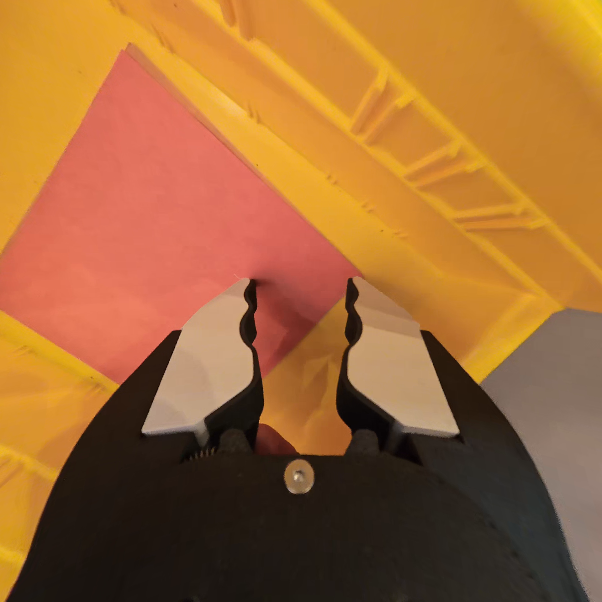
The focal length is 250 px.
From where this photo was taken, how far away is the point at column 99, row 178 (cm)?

12.9

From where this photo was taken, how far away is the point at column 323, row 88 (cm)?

7.5

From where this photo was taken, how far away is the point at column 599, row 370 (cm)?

16.8

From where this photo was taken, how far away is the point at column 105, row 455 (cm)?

5.6

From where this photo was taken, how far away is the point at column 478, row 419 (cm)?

6.3

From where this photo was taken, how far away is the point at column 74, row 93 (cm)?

11.8

